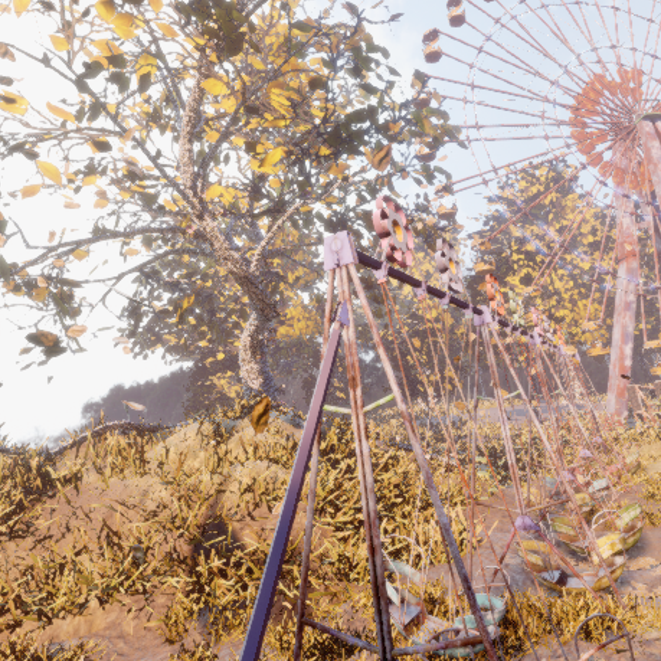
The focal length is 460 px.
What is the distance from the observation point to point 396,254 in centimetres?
711

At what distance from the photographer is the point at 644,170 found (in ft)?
126

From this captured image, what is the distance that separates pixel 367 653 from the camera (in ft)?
29.2

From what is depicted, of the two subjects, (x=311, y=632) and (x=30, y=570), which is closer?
(x=311, y=632)

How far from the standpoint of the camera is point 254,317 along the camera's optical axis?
77.9ft

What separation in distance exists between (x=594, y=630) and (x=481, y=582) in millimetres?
3626

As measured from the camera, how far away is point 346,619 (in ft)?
35.0

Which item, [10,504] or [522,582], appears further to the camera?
[10,504]

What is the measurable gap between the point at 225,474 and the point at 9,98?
1316 centimetres

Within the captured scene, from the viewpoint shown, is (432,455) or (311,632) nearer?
(311,632)

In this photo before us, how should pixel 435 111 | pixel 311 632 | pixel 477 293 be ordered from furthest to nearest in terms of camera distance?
pixel 477 293, pixel 435 111, pixel 311 632

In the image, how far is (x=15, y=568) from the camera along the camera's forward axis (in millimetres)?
13682

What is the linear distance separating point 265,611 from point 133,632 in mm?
10458

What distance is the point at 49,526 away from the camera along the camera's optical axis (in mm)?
14465

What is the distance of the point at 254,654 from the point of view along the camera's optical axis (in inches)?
134

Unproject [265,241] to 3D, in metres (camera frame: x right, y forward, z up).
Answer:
(-2.83, 20.46, 4.06)

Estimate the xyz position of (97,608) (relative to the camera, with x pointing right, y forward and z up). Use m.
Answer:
(-5.61, 12.46, -6.66)

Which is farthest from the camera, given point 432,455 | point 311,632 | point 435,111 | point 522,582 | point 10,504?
point 432,455

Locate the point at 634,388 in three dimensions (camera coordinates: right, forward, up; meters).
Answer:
(24.51, 36.02, -4.53)

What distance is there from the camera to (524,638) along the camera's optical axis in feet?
27.6

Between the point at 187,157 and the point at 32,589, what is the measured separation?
15.5 m

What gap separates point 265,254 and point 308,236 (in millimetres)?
27878

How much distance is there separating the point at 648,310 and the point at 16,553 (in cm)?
7584
